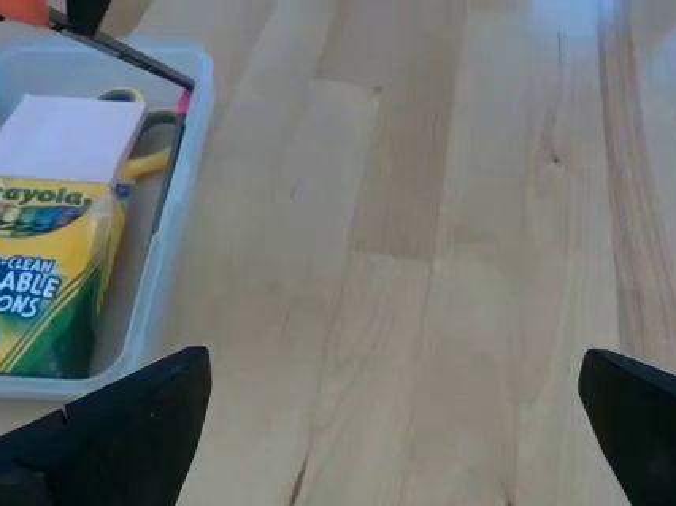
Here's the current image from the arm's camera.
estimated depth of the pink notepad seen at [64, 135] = 29.2 centimetres
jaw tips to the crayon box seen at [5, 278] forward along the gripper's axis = 11.7 centimetres
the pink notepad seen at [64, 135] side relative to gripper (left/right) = Left
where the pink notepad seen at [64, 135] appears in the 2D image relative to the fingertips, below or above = Above
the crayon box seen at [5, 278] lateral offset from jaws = Left 16.1 centimetres
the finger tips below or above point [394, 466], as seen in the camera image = Above
